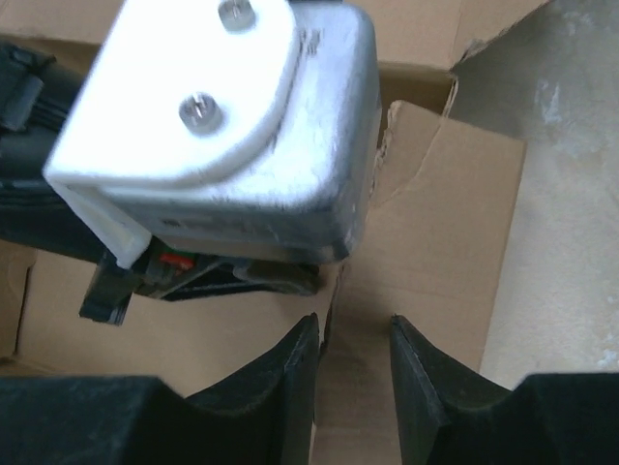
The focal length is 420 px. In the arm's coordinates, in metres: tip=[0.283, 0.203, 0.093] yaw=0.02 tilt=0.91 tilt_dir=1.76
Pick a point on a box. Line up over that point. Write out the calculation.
Box: at (422, 270)
Where the gripper would land: (357, 311)
Error right in the picture ≈ 0.023 m
Error up in the picture ≈ 0.015 m
Picture right, in the arm's axes = (cos(yaw), sin(yaw)) = (cos(0.02), sin(0.02)) = (1.000, 0.020)
Picture up, in the arm's axes = (-sin(yaw), cos(yaw)) = (-0.020, 1.000)
Move = error right × picture right + error up × picture up = 0.023 × (1.000, 0.020) + 0.015 × (-0.020, 1.000) = (0.023, 0.015) m
Target = tip + move = (0.283, 0.203) + (0.023, 0.015) = (0.306, 0.218) m
Length of the move = √(0.023² + 0.015²) = 0.027 m
Already lined up (within 0.02 m)? 0.027 ≥ 0.02, so no
